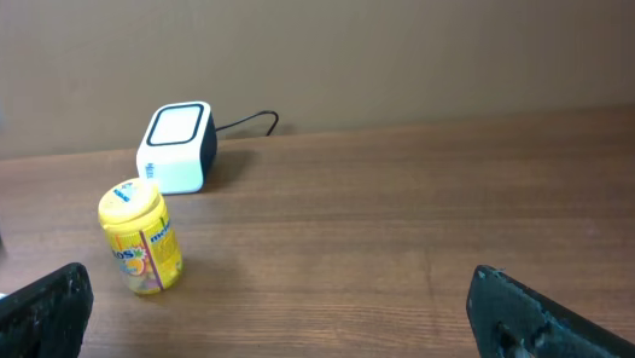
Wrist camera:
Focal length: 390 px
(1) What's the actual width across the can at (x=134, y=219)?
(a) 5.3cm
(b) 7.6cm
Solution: a
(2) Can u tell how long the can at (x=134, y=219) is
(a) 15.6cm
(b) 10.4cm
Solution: b
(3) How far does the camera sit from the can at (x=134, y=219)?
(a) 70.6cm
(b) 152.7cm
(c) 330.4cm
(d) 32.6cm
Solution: d
